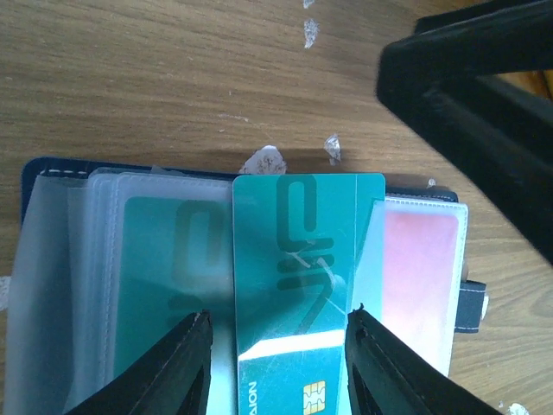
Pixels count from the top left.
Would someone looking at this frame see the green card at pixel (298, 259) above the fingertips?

Yes.

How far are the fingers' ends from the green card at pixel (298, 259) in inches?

Estimated at 0.9 inches.

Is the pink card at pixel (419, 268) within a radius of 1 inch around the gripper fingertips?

No.

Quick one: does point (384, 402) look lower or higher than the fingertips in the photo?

Point (384, 402) is lower in the photo.

